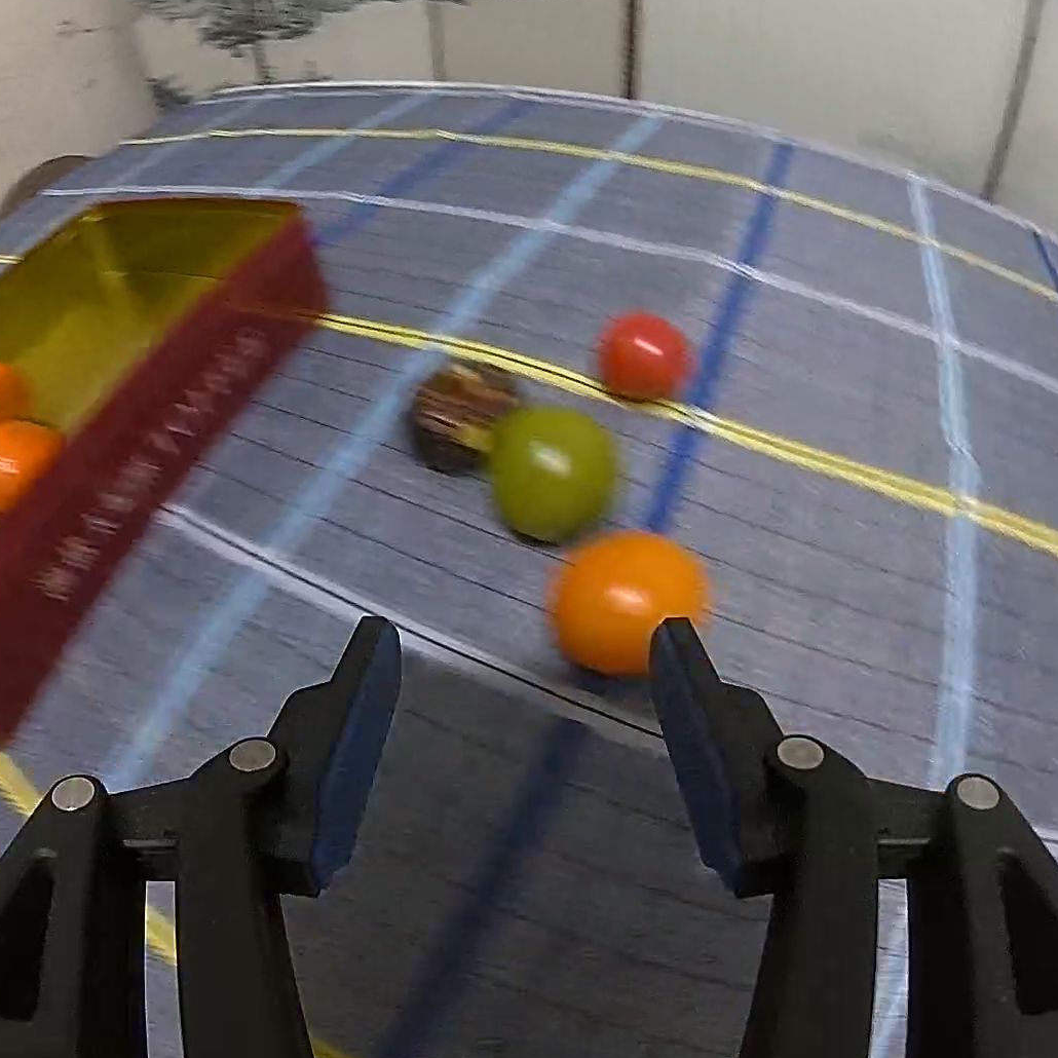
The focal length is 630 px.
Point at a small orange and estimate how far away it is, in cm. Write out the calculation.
Position in the image: (620, 586)
Edge pixels: (562, 653), (682, 548)
Span in the image = sqrt((682 - 562)**2 + (653 - 548)**2) = 159 px
Real span ~ 3.7 cm
Distance = focal length * real span / span in the image = 630 * 3.7 / 159 = 14.7 cm
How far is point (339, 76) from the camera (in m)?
1.117
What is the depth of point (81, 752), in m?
0.138
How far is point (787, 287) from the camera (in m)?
0.267
